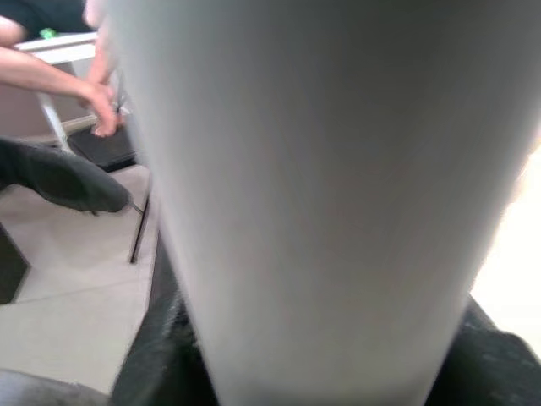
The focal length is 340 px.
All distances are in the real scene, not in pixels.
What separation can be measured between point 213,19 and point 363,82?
18 mm

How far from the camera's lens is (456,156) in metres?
0.044

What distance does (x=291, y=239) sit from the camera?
4.9 cm

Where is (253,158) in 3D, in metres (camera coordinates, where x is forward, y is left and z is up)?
(0.044, 0.002, 0.005)

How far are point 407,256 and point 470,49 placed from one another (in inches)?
1.11

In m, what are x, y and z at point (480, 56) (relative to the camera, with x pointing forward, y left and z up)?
(0.039, -0.024, 0.016)

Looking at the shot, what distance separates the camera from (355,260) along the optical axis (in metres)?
0.050

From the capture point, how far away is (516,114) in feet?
0.141

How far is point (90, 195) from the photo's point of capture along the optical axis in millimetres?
169

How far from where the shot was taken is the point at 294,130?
0.042m

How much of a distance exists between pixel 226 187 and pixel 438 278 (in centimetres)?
3.6

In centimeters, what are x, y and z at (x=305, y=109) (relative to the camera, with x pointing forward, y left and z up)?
(4.1, -0.4, 1.1)

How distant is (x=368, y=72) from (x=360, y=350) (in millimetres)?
46

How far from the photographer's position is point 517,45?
3.9cm

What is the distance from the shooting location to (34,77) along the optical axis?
3.314ft

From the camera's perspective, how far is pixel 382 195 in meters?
0.046
